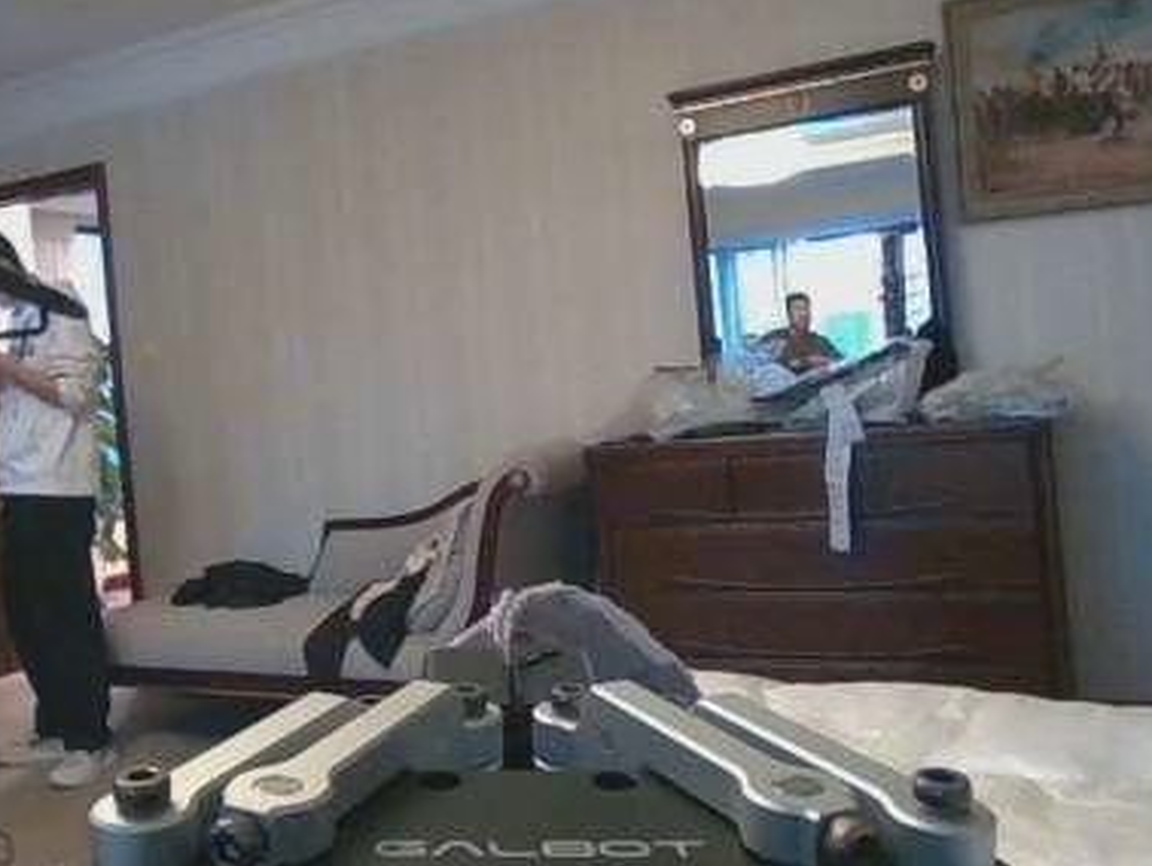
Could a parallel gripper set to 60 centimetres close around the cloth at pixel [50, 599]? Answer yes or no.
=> Yes
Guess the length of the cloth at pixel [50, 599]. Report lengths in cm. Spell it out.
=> Seventy-nine centimetres
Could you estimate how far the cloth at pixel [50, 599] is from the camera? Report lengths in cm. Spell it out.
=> Three hundred sixty-eight centimetres
